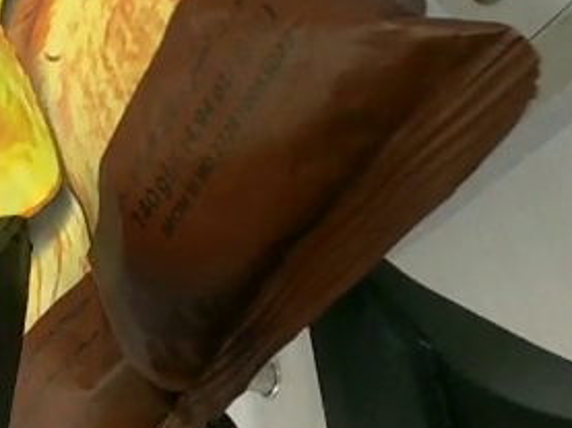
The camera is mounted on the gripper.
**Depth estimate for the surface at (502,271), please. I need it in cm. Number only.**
51.5

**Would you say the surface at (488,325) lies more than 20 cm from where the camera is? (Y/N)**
N.

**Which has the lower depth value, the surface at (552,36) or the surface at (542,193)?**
surface at (552,36)

